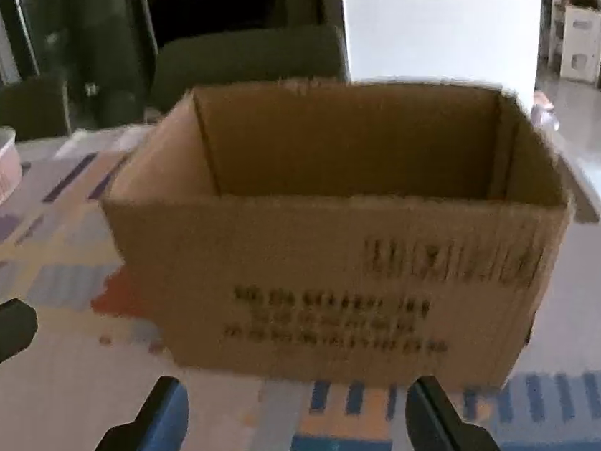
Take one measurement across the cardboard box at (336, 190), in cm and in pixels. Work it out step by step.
Real size ≈ 20.1 cm
Edge pixels: (336, 380), (337, 84)
Size in pixels = √((337 − 336)² + (380 − 84)²) = 296 px
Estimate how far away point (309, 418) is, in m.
0.273
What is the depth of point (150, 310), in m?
0.268
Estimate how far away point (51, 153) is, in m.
0.687
